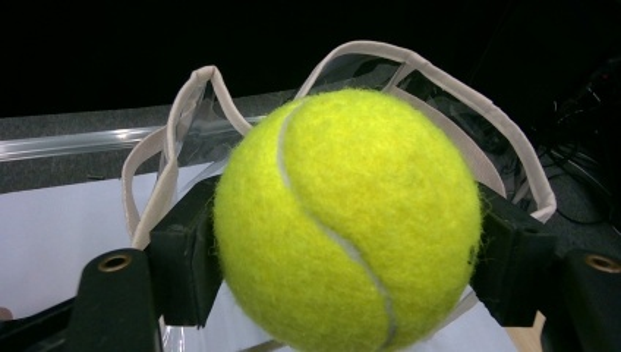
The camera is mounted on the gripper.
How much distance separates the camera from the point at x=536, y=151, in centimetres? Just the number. 153.2
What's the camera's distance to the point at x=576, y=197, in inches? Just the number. 54.8
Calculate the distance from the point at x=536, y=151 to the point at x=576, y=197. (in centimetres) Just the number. 26.4
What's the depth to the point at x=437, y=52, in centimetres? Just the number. 126.5
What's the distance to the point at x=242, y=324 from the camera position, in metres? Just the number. 0.305
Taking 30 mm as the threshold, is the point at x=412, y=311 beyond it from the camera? Yes.
